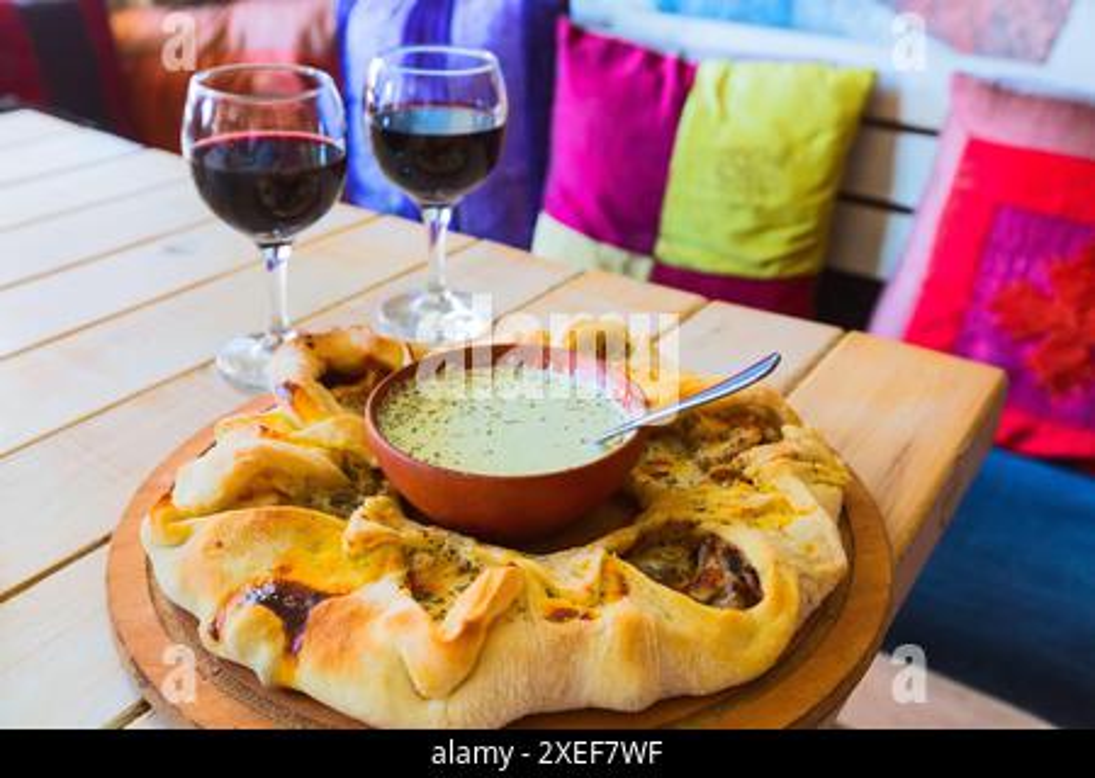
[INFO] the wine glass at pixel (266, 176)_width: 82mm
[INFO] the terracotta bowl at pixel (502, 489)_width: 117mm
[INFO] the golden brown crust at pixel (490, 599) longest dimension: 304mm
[INFO] the wine glass at pixel (266, 176) estimated length: 176mm
[INFO] the golden brown crust at pixel (490, 599) depth estimate: 699mm
